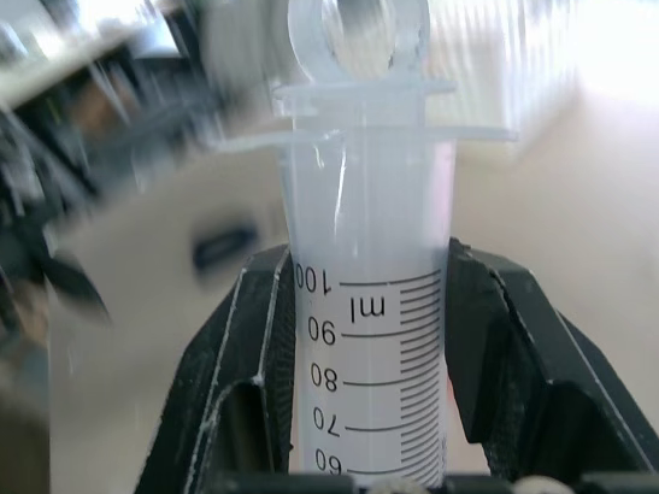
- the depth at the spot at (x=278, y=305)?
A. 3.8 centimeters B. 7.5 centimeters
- B. 7.5 centimeters
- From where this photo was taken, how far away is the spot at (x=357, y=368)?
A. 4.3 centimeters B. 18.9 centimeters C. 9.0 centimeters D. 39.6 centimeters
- C. 9.0 centimeters
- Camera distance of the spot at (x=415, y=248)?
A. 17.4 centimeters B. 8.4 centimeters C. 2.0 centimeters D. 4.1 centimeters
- B. 8.4 centimeters
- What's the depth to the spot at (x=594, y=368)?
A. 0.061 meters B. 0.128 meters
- A. 0.061 meters
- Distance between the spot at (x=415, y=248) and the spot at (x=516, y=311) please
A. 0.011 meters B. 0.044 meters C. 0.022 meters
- C. 0.022 meters
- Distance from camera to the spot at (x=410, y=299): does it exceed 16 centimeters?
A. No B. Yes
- A. No
